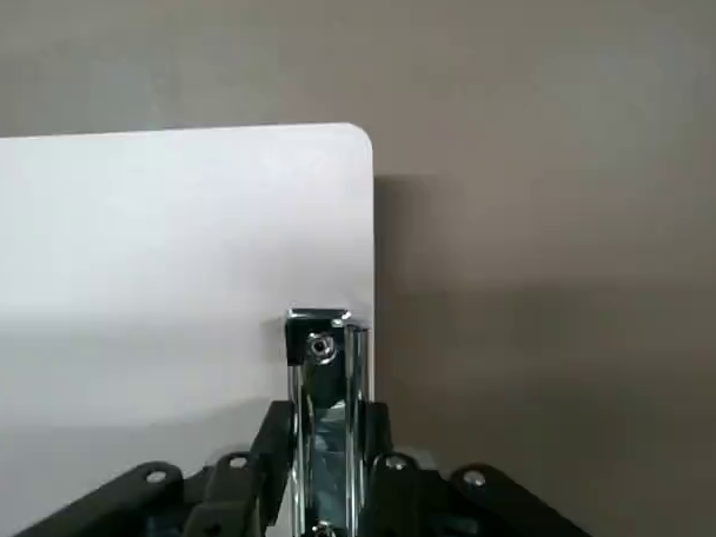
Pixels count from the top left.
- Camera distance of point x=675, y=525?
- Close to 247mm.
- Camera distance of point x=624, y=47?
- Close to 216mm.
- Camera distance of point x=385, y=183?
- Close to 219mm.
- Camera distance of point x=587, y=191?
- Close to 224mm.
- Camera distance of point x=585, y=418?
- Close to 238mm.
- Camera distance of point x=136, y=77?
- Close to 208mm.
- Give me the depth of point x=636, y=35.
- That's 216mm.
